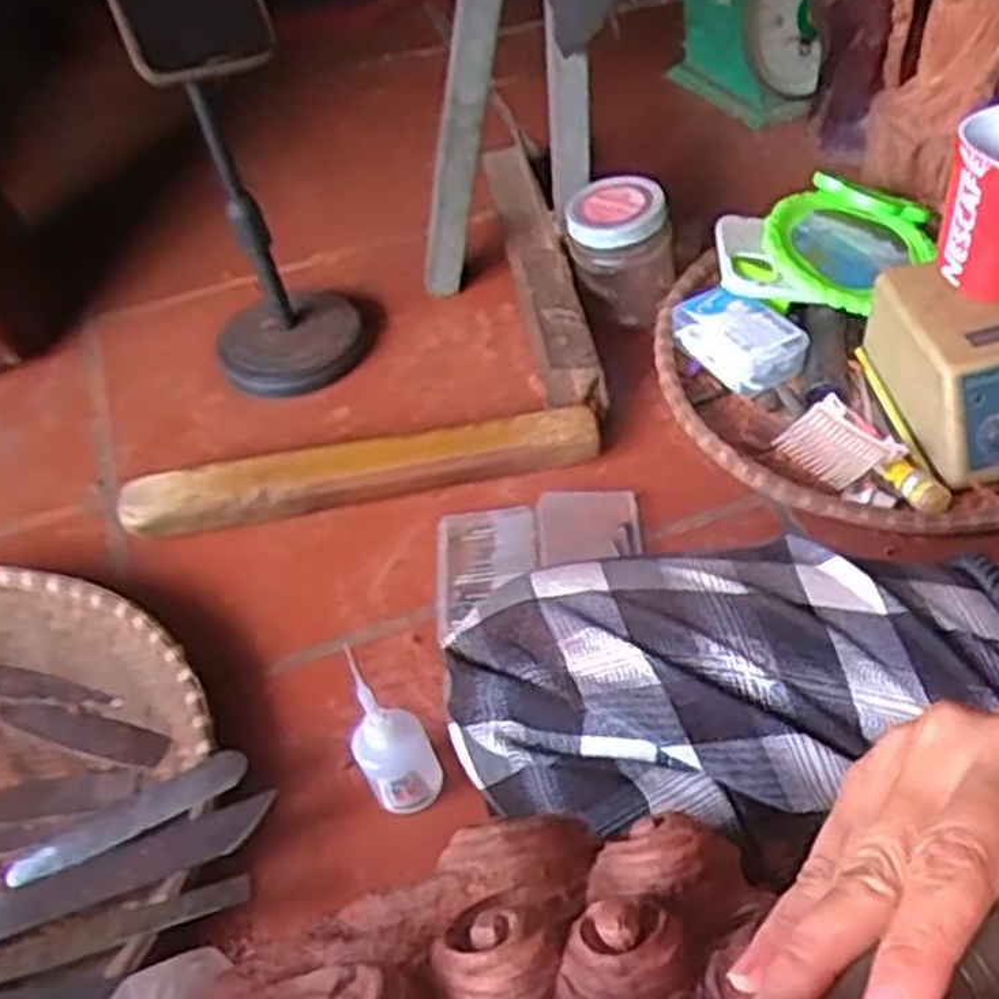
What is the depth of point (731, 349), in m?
0.696
